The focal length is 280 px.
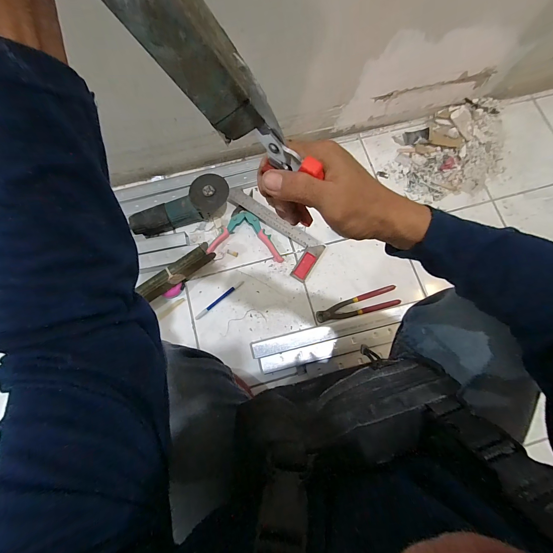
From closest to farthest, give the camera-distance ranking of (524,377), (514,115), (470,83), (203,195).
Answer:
(524,377) → (203,195) → (470,83) → (514,115)

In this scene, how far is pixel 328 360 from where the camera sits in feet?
2.193

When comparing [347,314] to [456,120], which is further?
[456,120]

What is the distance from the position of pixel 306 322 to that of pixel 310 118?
554 mm

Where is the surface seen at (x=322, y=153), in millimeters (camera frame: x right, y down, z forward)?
(37, -100, 224)

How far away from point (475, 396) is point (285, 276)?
49.5 centimetres

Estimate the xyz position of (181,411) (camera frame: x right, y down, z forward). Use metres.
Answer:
(-0.093, 0.132, 0.272)

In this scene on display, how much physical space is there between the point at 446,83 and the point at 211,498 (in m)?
1.065

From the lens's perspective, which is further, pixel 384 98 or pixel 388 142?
pixel 388 142

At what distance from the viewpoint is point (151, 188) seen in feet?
2.534

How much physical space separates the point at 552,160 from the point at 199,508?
1.251 m

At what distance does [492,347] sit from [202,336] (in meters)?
0.585

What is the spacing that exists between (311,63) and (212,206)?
395 millimetres

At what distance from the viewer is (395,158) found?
84.2 cm

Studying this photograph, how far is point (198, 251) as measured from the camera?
0.676m

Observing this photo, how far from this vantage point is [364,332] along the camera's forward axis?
2.203ft

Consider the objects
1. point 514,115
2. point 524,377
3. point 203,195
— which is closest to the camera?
point 524,377

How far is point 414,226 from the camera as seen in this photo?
23.9cm

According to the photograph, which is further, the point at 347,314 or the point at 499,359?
the point at 347,314

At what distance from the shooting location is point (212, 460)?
27.3cm

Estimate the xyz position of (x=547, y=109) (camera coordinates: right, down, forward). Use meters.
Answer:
(0.888, -0.547, 0.901)

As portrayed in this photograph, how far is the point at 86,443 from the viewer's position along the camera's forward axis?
169mm

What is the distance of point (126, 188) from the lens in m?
0.771
